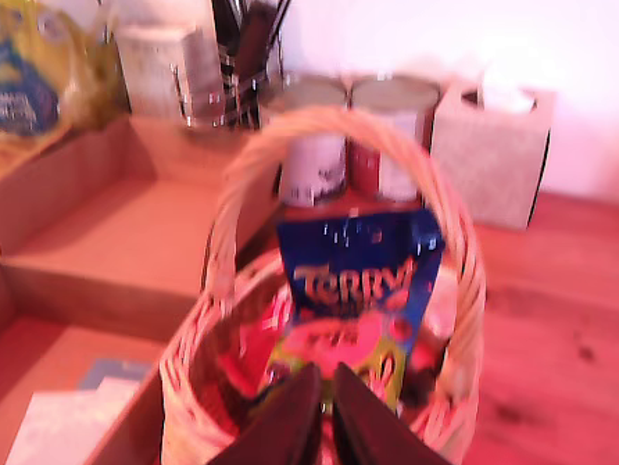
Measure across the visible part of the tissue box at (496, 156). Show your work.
True size ≈ 11.3 cm
Edge pixels: (430, 148), (545, 162)
Apparent size = √((545 - 430)² + (162 - 148)²) = 116 px
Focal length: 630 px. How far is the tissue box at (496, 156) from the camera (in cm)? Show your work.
Distance from the camera = focal length × true size / apparent size = 630 × 11.3 / 116 = 61.4 cm
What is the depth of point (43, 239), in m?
0.579
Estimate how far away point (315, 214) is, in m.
0.705
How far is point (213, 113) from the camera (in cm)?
75.7
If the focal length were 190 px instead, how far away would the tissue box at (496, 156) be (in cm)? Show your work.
Distance from the camera = focal length × true size / apparent size = 190 × 11.3 / 116 = 18.5 cm
